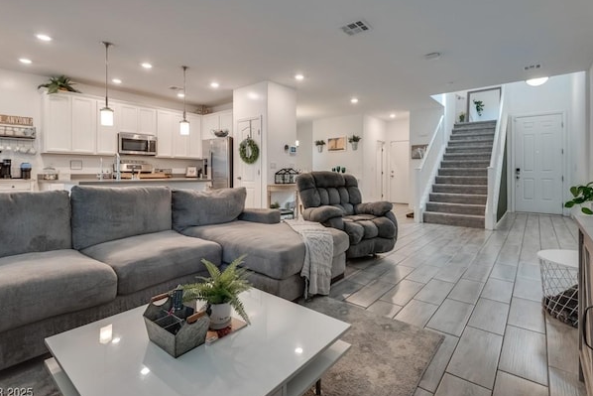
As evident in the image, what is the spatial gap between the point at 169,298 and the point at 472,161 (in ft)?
24.8

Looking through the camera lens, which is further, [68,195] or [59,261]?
[68,195]

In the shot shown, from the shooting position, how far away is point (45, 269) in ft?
5.56

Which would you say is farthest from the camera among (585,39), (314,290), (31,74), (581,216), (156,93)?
(156,93)

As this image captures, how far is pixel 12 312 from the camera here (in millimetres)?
1480

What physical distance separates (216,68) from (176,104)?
2.67m

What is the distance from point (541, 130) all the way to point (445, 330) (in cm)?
762

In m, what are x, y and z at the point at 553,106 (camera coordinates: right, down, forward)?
(6.13, -2.18, 7.08)

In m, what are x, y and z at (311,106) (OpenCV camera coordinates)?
(0.38, -2.27, 7.32)

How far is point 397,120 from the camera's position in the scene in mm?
9431

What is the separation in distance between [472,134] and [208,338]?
8.67 metres

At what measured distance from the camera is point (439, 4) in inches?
113

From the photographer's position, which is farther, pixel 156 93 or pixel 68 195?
pixel 156 93

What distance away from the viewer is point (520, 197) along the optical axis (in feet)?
24.7

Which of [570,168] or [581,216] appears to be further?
[570,168]

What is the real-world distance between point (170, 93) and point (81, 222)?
4561mm

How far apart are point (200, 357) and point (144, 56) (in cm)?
432

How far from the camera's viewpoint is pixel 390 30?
3385 millimetres

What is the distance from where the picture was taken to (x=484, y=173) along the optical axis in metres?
6.73

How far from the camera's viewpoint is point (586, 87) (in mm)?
4784

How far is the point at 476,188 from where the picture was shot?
637 cm

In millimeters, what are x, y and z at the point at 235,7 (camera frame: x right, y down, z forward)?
(-607, -1900, 2922)

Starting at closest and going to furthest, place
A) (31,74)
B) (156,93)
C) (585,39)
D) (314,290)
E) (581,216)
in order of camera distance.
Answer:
(581,216), (314,290), (585,39), (31,74), (156,93)
